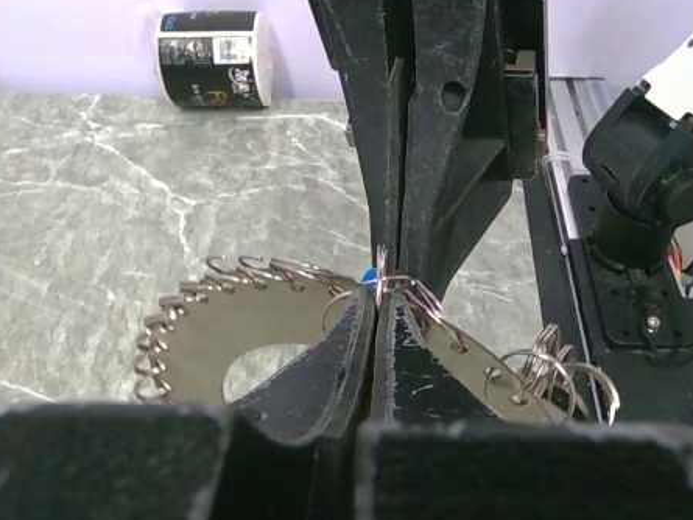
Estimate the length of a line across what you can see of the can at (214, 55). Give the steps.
Real span ~ 10.1 cm
Opposite edges: (214, 11), (214, 108)
Span in the image = 108 - 11 = 97 px
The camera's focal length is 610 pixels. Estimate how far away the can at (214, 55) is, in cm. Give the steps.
Distance = focal length * real span / span in the image = 610 * 10.1 / 97 = 63.5 cm
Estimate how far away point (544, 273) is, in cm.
52.7
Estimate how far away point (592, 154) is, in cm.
46.0
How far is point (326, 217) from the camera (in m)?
0.57
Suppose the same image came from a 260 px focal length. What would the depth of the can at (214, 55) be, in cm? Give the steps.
Distance = focal length * real span / span in the image = 260 * 10.1 / 97 = 27.1 cm
